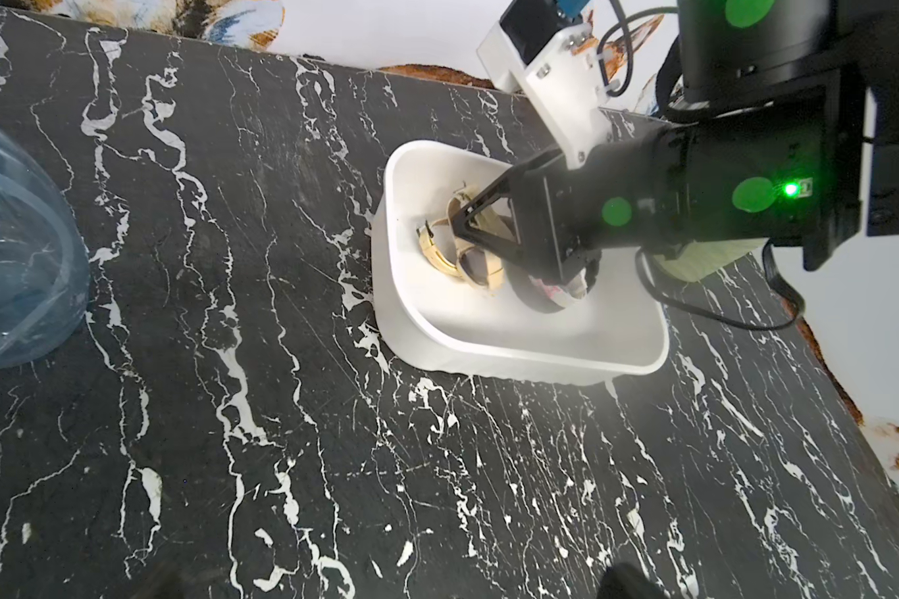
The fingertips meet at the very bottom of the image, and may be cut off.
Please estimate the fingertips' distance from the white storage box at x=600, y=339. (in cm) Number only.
35.8
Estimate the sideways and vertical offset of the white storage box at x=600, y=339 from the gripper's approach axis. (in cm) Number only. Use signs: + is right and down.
[18.8, 9.4]
